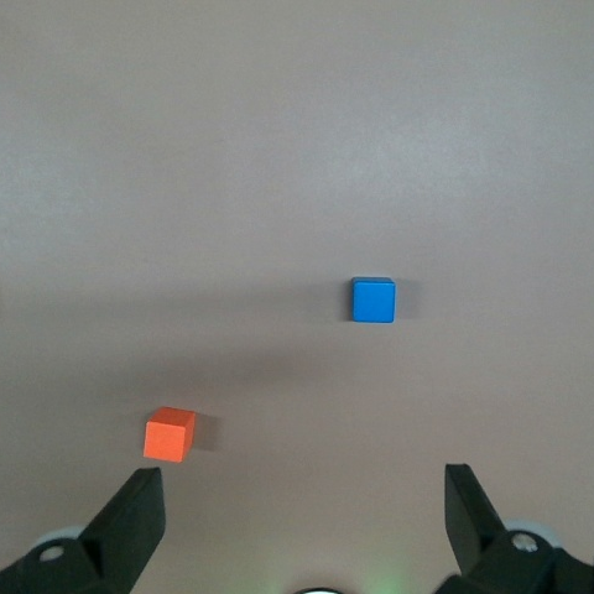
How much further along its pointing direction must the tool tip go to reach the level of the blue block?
0.413 m.
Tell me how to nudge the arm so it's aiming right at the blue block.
Right by 0.059 m and up by 0.018 m.
